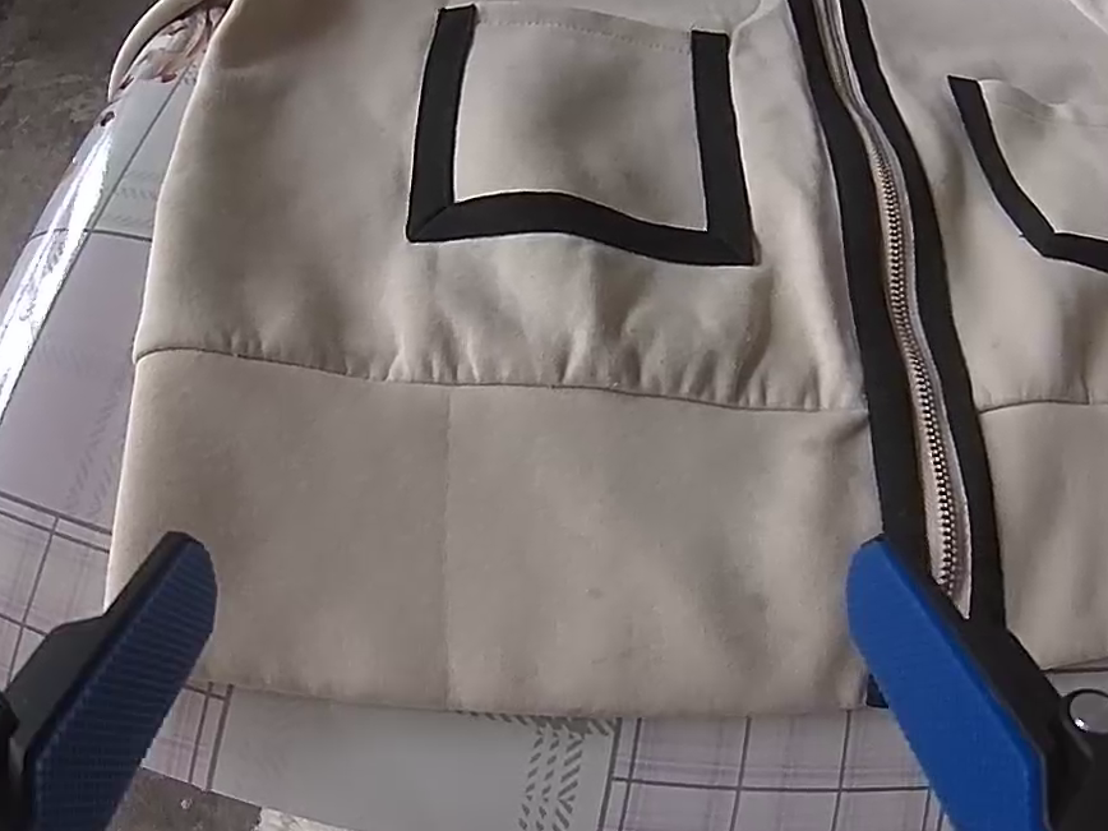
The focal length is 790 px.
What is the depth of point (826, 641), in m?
0.180
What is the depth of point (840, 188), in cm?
25.0
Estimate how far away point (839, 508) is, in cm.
19.6
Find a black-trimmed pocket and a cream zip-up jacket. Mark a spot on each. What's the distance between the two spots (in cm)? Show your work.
Black-trimmed pocket: pixel (587, 125), depth ≈ 25.7 cm
Cream zip-up jacket: pixel (665, 201), depth ≈ 24.7 cm
Gap in the image plane ≈ 3.6 cm
Depth gap = 25.7 - 24.7 = 1.0 cm
Straight-line distance = sqrt(gap in the image plane^2 + depth gap^2) = sqrt(3.6^2 + 1.0^2) = 3.7 cm
